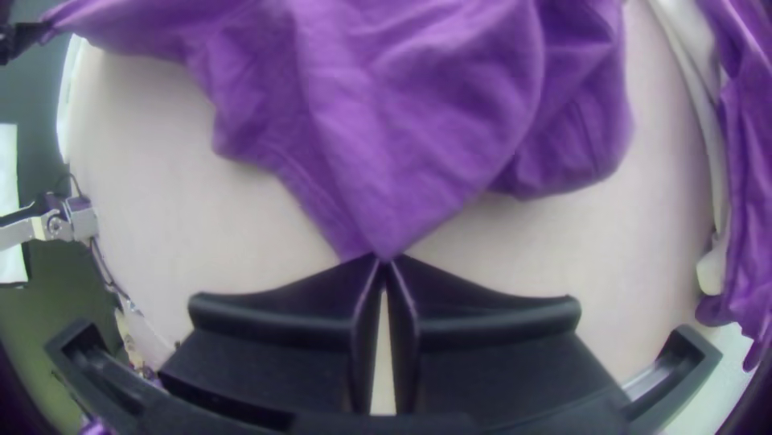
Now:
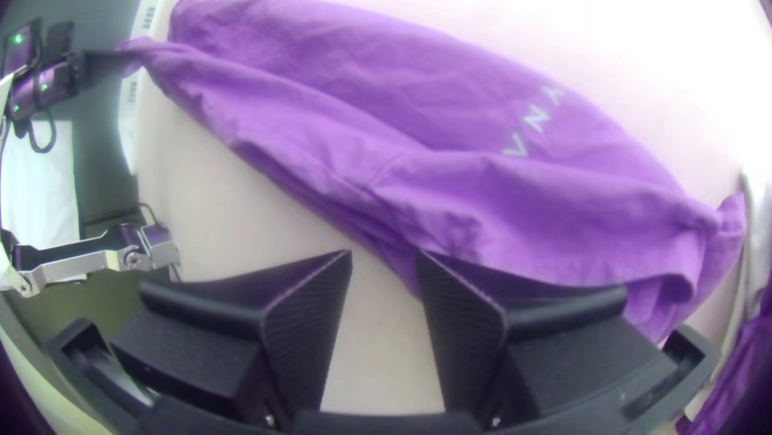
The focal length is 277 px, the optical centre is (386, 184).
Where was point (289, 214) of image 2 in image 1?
[168, 97]
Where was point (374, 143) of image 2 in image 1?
out of view
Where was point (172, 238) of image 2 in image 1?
[93, 205]
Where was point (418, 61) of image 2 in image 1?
out of view
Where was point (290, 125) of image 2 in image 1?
out of view
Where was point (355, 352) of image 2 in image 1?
[222, 246]
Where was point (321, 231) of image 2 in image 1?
[188, 97]
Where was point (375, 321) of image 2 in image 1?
[231, 182]
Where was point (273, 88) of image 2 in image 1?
out of view
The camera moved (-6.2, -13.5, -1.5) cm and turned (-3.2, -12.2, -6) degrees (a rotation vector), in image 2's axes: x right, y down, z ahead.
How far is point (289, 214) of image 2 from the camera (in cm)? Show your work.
Match in image 1: (168, 97)
Lens distortion: too large to triangulate
Depth by eye ~ 23.0 cm
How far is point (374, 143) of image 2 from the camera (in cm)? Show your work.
Match in image 1: out of view, so can't triangulate
Depth by eye ~ 12.9 cm
